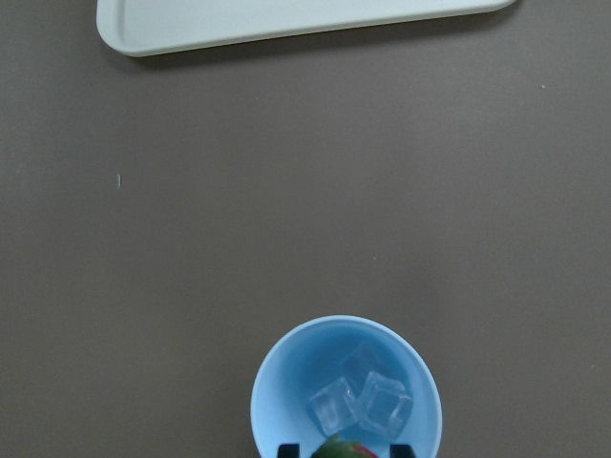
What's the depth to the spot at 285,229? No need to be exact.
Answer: 284 mm
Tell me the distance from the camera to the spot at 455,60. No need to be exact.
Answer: 289 mm
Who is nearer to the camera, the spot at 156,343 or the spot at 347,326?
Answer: the spot at 347,326
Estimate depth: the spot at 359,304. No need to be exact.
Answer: 267 mm
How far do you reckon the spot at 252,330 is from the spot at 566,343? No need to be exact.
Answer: 181 mm
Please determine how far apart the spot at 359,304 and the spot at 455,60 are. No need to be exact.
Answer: 171 mm
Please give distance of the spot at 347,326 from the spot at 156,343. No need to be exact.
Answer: 136 mm
